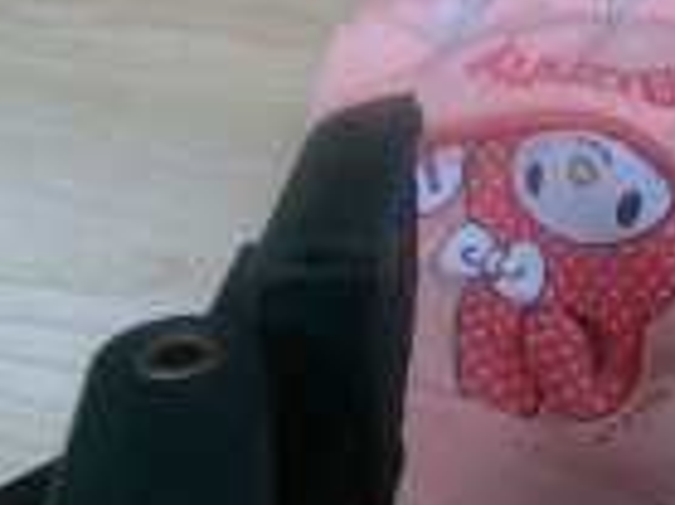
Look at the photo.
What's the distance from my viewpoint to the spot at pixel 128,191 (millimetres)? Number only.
202
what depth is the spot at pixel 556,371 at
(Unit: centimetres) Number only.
14.0
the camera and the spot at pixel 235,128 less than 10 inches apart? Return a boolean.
True
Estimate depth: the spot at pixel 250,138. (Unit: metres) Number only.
0.206
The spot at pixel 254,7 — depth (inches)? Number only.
8.7
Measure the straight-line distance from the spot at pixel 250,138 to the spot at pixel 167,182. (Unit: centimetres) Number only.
1.7
